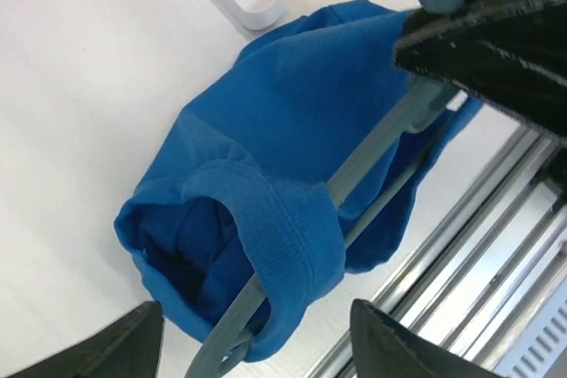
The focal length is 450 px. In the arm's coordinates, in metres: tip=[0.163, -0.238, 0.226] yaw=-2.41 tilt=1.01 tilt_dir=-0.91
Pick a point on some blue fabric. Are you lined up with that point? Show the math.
Blue fabric: pixel (323, 84)
Spot straight below the gripper: (244, 312)
Offset right in the picture ≈ 0.059 m
Offset up in the picture ≈ 0.151 m
Picture right, in the arm's axes = (cos(yaw), sin(yaw)) = (cos(-2.41), sin(-2.41)) = (-0.744, -0.668)
Picture up, in the arm's axes = (-sin(yaw), cos(yaw)) = (0.668, -0.744)
Move = offset right * picture right + offset up * picture up = 0.059 * (-0.744, -0.668) + 0.151 * (0.668, -0.744) = (0.057, -0.152) m
Goal = tip + move = (0.163, -0.238) + (0.057, -0.152) = (0.220, -0.390) m
Length of the move = sqrt(0.057^2 + (-0.152)^2) = 0.162 m
Lined up (within 0.02 m)? 0.162 >= 0.02, so no
